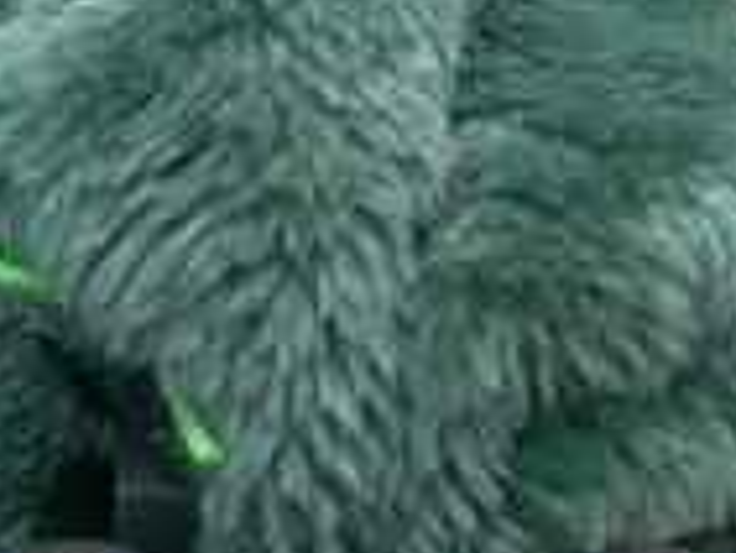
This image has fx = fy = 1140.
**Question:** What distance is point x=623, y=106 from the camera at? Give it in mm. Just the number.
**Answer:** 92

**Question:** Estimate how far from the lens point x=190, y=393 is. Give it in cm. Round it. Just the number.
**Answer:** 8

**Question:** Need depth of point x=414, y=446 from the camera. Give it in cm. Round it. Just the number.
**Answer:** 8

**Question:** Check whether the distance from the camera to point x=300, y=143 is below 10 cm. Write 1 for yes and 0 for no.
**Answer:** 1

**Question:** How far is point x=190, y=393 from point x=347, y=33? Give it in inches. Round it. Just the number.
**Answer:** 1

